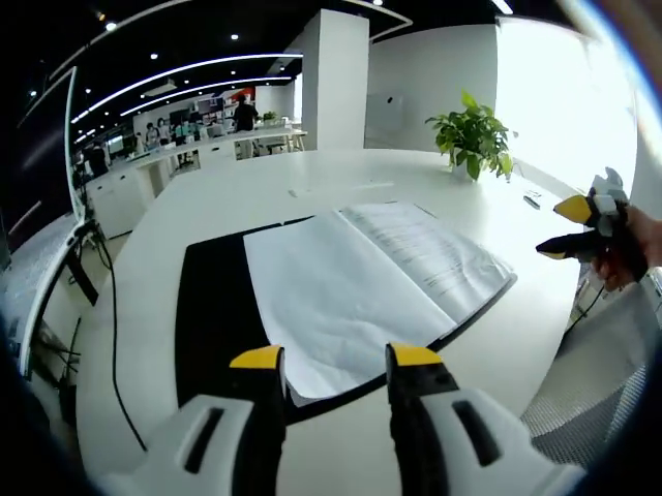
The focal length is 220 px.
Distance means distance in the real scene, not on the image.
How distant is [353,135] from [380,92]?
111.1 centimetres

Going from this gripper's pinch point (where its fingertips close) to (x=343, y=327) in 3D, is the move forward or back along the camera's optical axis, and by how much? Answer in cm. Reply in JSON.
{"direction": "forward", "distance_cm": 9.8}

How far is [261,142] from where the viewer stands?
3736 mm

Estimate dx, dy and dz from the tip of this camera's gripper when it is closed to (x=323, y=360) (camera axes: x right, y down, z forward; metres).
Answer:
(-0.013, 0.045, 0.068)

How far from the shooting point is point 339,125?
2613 mm

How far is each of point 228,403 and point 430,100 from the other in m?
3.230

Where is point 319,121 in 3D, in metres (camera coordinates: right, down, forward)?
(-0.188, -1.628, 2.463)

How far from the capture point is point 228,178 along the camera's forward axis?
66.7 cm

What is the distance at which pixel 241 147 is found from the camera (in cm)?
375.3

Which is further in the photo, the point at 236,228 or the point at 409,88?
the point at 409,88

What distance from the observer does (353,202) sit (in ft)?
1.594

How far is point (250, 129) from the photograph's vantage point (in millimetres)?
3736

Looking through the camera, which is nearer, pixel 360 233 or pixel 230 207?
pixel 360 233

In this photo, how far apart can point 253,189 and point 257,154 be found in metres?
4.140

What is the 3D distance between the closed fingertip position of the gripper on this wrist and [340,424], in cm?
8.8

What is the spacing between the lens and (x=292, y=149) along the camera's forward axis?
123.47 inches

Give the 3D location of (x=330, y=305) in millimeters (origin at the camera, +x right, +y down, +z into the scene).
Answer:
(-4, 64, 237)

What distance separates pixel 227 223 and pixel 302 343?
0.305 metres

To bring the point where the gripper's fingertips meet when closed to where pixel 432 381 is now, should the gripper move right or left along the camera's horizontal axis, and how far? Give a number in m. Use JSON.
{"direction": "right", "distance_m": 0.034}

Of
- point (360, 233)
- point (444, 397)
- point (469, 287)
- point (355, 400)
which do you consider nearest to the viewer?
point (444, 397)

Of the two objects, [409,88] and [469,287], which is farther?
[409,88]

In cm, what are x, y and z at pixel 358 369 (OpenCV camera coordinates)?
(2.2, 11.0, 17.5)

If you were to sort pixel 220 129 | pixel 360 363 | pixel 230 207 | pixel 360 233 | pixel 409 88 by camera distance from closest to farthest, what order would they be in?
pixel 360 363 → pixel 360 233 → pixel 230 207 → pixel 409 88 → pixel 220 129

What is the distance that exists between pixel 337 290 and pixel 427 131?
2992 mm

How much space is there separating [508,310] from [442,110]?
287.8 centimetres

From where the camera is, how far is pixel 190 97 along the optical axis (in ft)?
14.286

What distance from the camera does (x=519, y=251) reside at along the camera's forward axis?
13.44 inches
